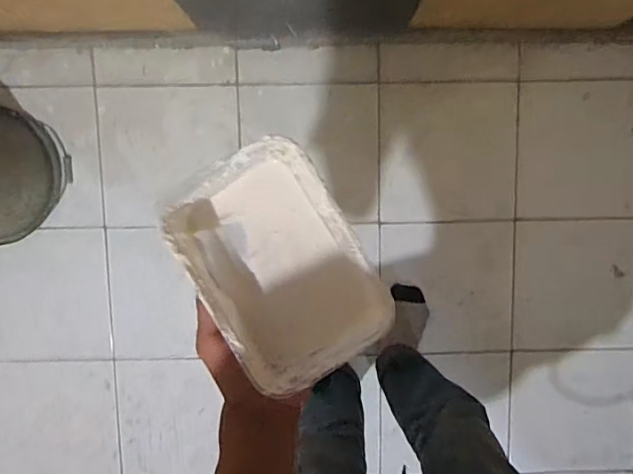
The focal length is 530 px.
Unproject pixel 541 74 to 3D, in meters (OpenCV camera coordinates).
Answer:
(0.485, -0.351, 1.133)

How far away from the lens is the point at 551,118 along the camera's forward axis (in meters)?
1.151

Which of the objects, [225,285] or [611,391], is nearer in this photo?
[225,285]

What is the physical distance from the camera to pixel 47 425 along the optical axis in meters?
1.221

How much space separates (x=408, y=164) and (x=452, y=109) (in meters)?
0.152

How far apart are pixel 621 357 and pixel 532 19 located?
805mm

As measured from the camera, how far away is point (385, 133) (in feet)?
3.801

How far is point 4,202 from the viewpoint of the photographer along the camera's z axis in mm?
1034

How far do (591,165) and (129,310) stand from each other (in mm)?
1074

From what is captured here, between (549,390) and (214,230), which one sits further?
(549,390)

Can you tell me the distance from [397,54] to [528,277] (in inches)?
22.91

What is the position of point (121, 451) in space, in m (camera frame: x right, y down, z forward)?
(-0.437, 0.482, 1.215)

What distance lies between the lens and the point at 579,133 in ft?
3.780

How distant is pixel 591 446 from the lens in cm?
126.8

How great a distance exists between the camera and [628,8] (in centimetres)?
89.5

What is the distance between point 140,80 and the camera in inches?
44.87

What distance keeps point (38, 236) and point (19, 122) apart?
9.51 inches

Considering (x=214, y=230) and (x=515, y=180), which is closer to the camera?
(x=214, y=230)

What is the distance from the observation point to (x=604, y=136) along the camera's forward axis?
1.153 meters

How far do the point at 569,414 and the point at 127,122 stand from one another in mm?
1217

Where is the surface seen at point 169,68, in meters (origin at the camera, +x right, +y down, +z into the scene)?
(-0.309, -0.355, 1.136)
